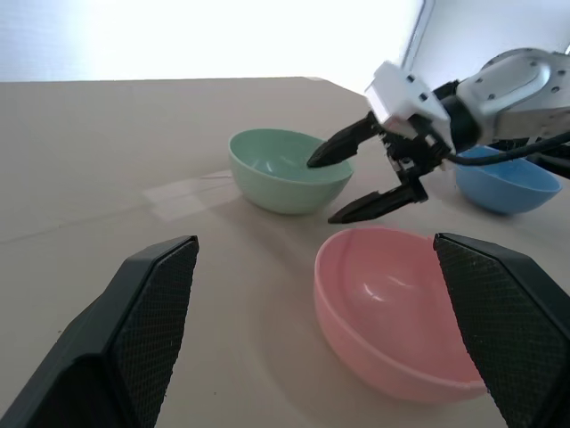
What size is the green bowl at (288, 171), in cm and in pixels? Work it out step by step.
Physical span ≈ 12.2 cm
Endpoints: (232, 171), (353, 171)
Span in the image = 353 − 232 = 121 px
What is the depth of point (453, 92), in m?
0.286
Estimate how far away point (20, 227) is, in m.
0.278
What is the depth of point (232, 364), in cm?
21.3
